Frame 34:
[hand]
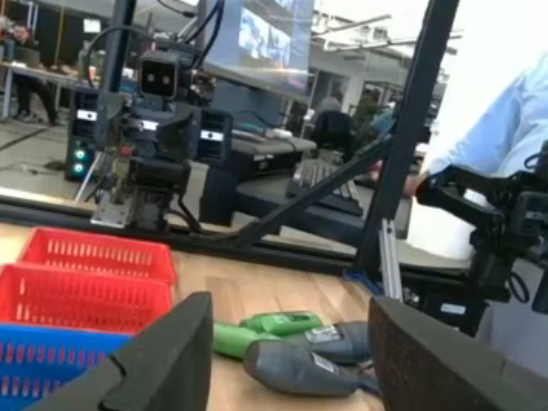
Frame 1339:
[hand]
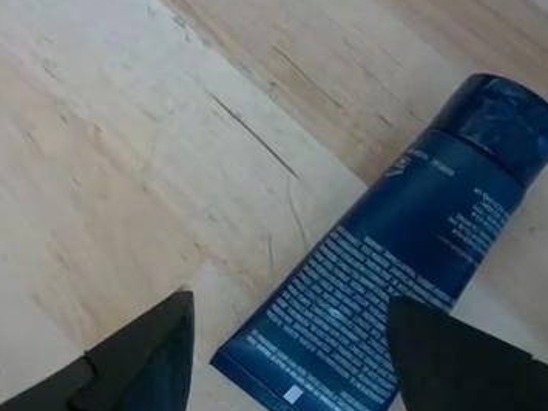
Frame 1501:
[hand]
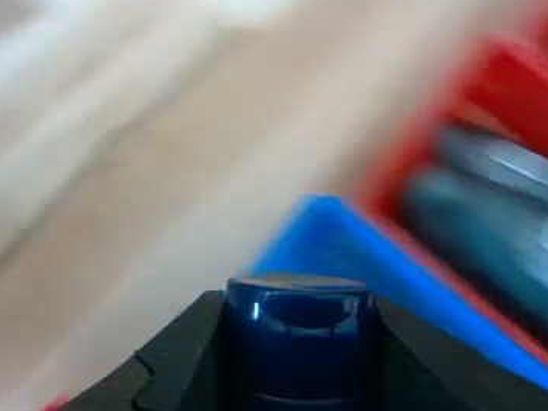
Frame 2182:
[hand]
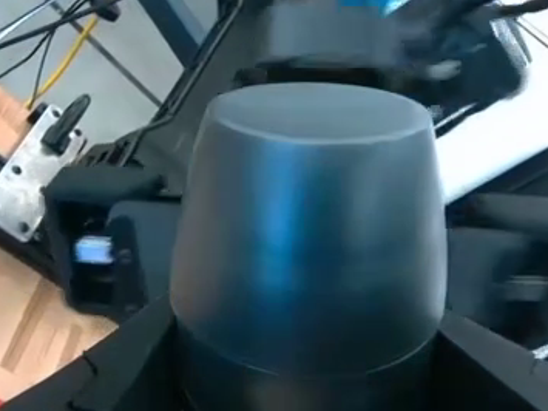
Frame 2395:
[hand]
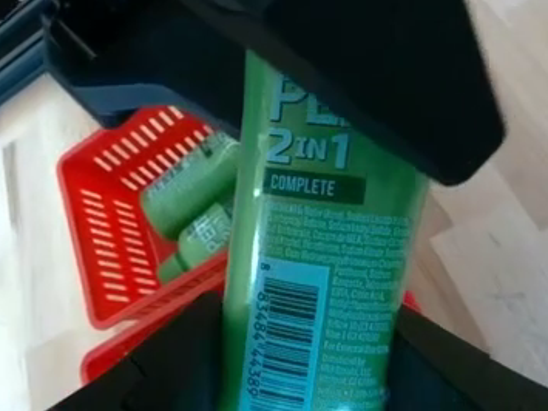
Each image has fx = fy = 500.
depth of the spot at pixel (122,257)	11.8 inches
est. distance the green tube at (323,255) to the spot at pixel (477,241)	8.4 inches
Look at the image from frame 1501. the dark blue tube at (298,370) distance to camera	3.3 inches
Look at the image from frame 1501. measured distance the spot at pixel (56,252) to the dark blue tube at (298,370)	7.9 inches
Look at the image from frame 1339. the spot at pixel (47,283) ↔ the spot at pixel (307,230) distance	3.4 inches
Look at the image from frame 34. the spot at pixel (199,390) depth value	3.4 inches
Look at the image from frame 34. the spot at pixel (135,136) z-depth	21.6 inches
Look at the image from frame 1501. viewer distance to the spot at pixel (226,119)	11.3 inches
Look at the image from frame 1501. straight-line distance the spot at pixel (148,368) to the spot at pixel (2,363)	8.0 inches
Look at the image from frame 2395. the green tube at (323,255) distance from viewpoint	3.2 inches
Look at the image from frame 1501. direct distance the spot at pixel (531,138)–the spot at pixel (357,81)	4.0 inches
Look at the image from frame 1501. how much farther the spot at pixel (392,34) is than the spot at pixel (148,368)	10.0 inches
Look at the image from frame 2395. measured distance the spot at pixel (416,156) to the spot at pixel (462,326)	8.1 inches
